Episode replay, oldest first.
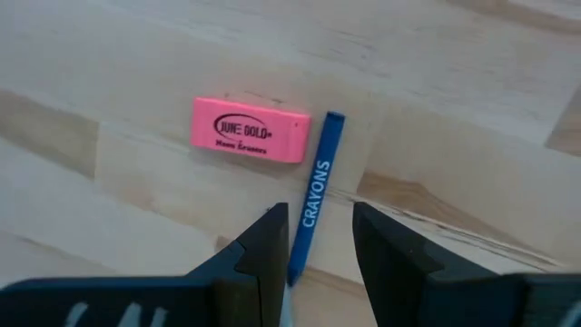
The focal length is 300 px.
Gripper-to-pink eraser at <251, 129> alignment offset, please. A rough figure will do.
Left 0.03 m and up 0.03 m
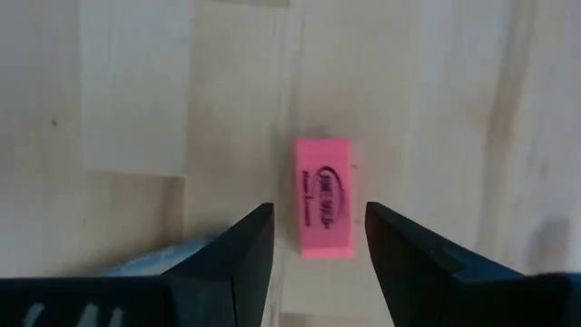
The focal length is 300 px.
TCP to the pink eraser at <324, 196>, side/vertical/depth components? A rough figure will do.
Right 0.00 m, up 0.00 m and forward 0.01 m
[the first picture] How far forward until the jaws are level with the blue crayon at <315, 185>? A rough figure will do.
0.02 m
